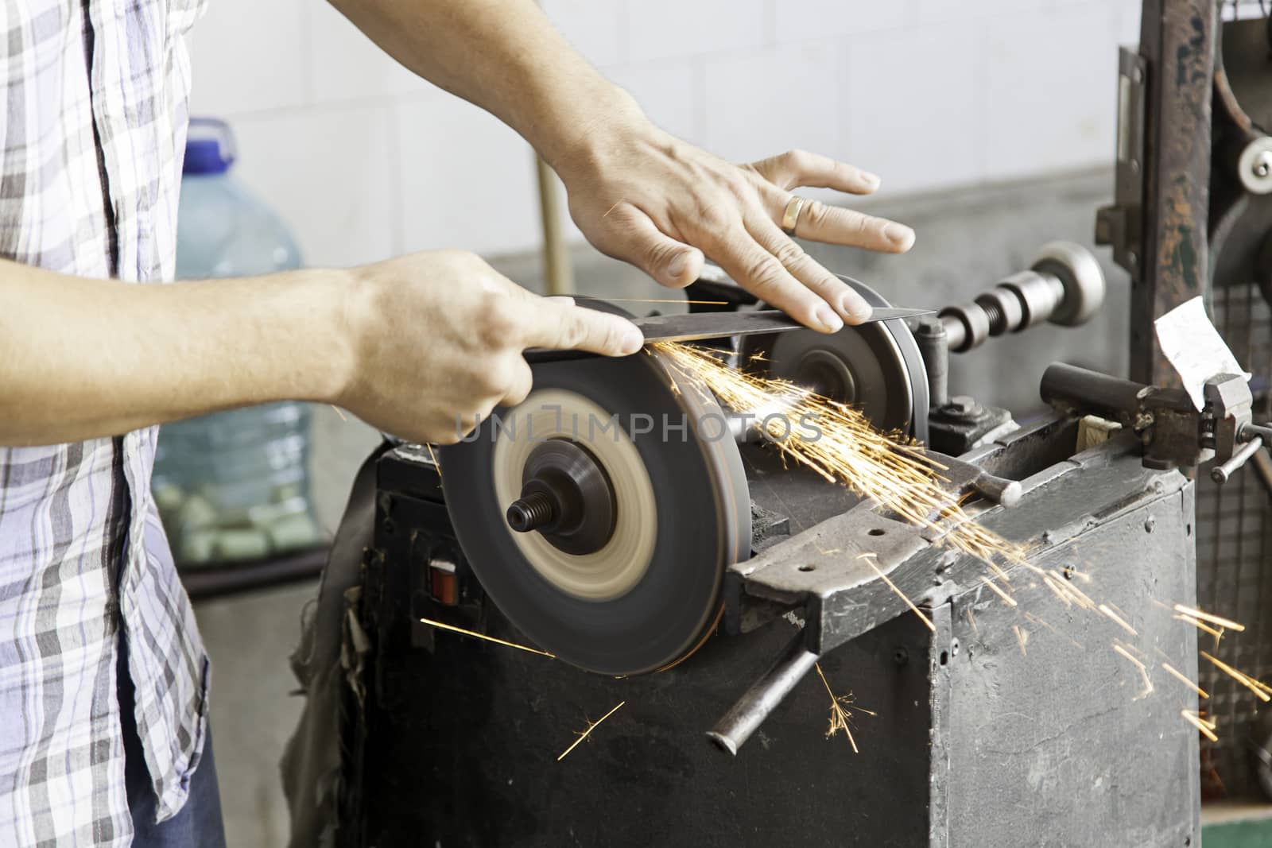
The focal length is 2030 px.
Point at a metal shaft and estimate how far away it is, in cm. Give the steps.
Location: (1030, 298)
Edge pixels: (947, 334), (1099, 269)
Size in pixels = √((1099 - 947)² + (334 - 269)²) = 165 px
Actual size ≈ 14.0 cm
Distance = focal length × actual size / size in pixels = 2030 × 14.0 / 165 = 172.2 cm
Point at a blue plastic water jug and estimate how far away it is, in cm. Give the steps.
Location: (235, 447)
Edge pixels: (220, 122), (239, 557)
Size in pixels = √((239 - 220)² + (557 - 122)²) = 435 px
Actual size ≈ 54.2 cm
Distance = focal length × actual size / size in pixels = 2030 × 54.2 / 435 = 252.9 cm
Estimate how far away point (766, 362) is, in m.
1.58
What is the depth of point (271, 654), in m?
2.53
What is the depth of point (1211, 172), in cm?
182.6
